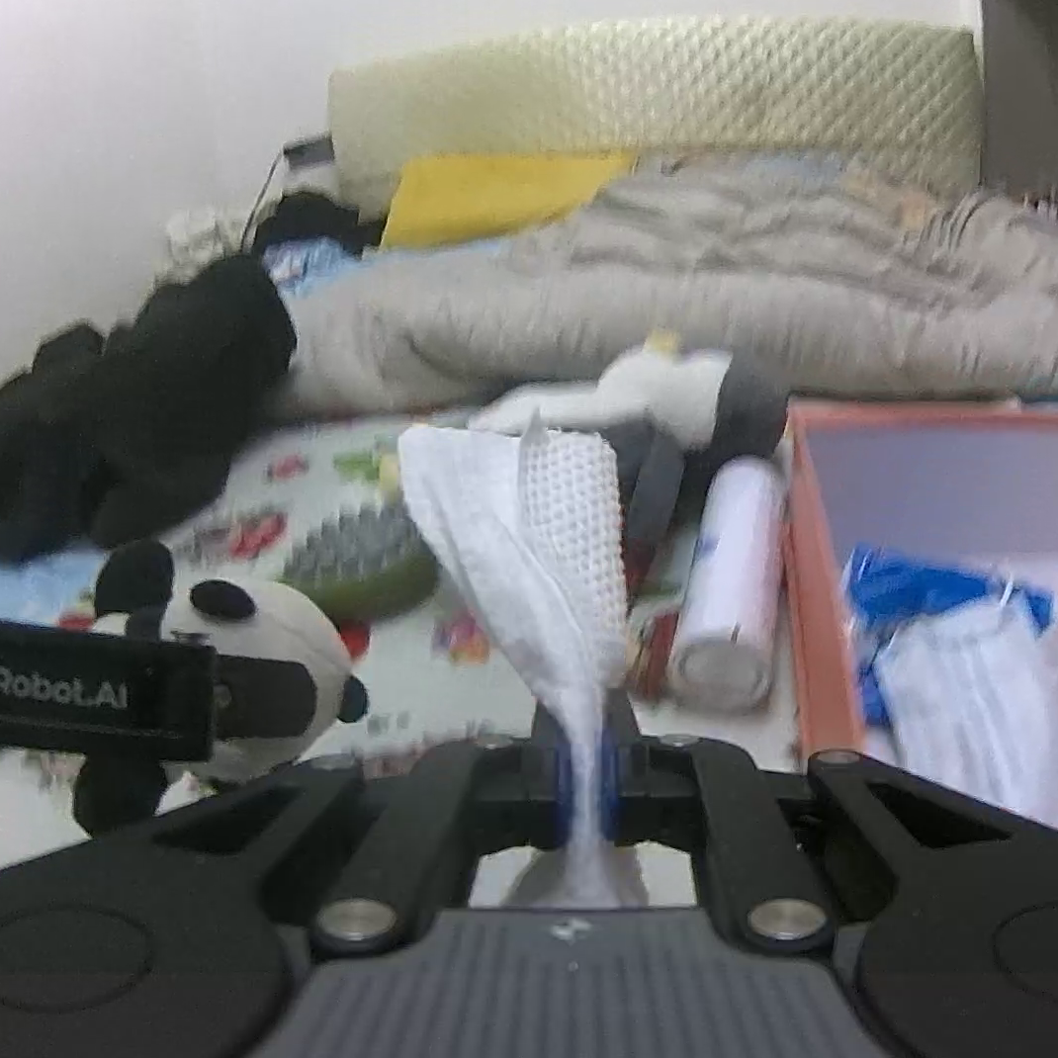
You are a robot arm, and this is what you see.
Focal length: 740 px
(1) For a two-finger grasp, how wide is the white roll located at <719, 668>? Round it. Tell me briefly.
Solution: About 5 cm, judging by the image.
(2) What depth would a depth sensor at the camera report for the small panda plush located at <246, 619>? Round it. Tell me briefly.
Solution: Looks like 17 cm.
